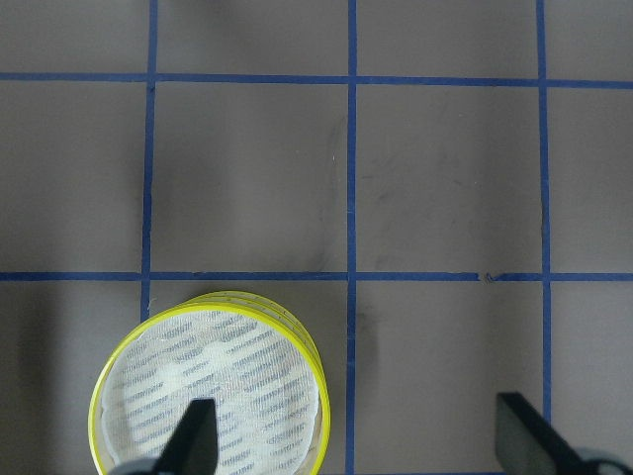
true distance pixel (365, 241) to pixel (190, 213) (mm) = 213
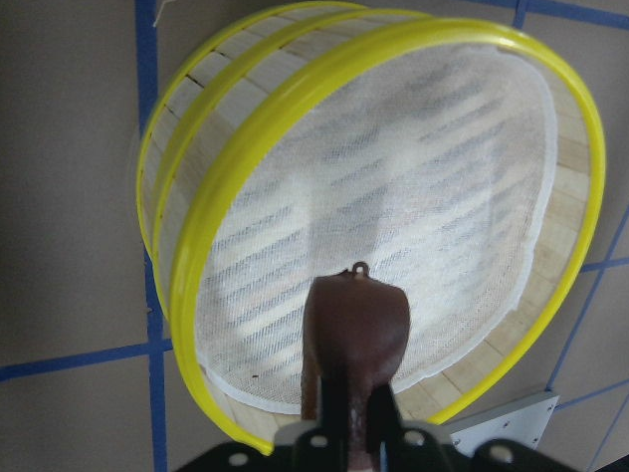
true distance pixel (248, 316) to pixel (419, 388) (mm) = 133
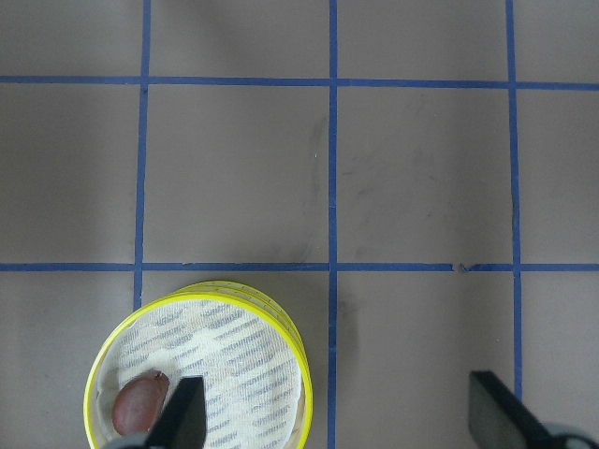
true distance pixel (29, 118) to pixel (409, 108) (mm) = 487
